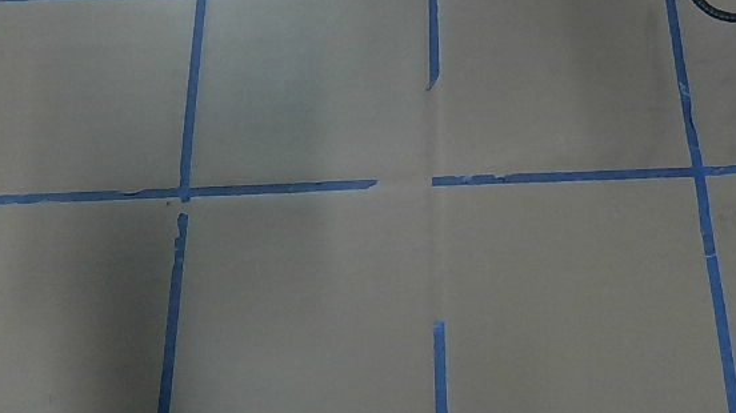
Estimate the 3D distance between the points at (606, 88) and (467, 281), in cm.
24.3
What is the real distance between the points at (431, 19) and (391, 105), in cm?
11.0
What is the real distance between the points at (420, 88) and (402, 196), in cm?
12.0
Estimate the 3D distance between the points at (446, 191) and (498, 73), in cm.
14.2
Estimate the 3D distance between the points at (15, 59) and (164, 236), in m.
0.275
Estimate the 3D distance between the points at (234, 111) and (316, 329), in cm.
24.9
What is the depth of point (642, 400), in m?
0.794
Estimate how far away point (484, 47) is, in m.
0.947
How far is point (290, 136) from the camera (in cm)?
91.3
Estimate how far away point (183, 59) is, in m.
0.958
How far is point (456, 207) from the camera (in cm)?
87.3
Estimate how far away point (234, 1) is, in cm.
98.7
